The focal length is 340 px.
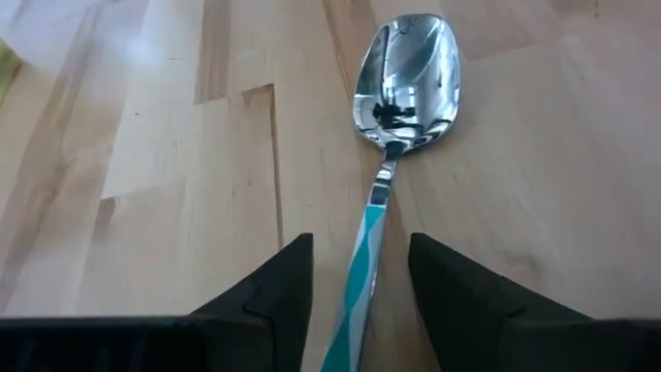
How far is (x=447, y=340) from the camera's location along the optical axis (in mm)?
80

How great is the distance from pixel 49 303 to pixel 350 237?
0.370 ft

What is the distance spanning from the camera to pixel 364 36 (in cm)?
15.4

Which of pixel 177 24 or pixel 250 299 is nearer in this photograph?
pixel 250 299

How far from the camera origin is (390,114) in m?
0.119

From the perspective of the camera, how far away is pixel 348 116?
13.4 centimetres

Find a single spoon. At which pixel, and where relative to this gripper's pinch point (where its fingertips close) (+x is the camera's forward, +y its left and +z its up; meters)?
(392, 155), offset (0.004, -0.010, 0.030)

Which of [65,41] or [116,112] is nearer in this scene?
[116,112]

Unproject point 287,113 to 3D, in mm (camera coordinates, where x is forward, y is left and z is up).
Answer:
(148, 20, 33)

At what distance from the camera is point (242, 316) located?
57 millimetres

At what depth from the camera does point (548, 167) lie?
0.101m

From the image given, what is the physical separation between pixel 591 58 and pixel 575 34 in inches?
0.48

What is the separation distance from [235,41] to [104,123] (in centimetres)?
7.9

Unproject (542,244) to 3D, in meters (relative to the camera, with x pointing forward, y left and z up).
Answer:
(0.092, -0.058, -0.015)

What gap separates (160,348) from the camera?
0.116ft

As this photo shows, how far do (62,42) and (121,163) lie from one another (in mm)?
149

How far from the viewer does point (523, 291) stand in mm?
67

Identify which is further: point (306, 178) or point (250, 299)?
point (306, 178)
